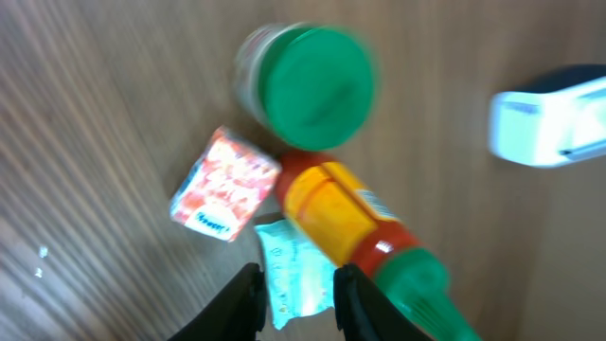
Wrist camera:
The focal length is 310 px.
**Question:** Still short of the bottle at (331, 206) after the jaws advance 1 inch straight ahead? Reply YES or NO.
**Answer:** YES

**Question:** Side of the bottle at (331, 206) with respect to the end effector: left or right?
**Answer:** right

